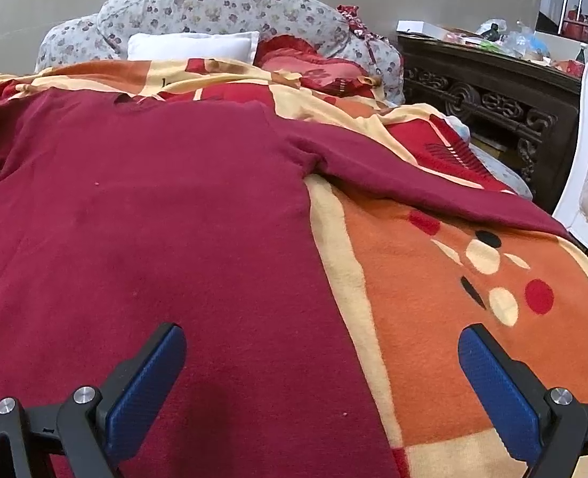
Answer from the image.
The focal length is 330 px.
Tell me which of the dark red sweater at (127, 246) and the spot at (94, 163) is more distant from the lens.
spot at (94, 163)
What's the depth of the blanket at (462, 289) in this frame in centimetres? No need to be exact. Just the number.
21
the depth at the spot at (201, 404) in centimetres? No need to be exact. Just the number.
12
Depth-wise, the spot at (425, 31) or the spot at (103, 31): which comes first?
spot at (103, 31)
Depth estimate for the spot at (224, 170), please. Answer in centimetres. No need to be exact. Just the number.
26
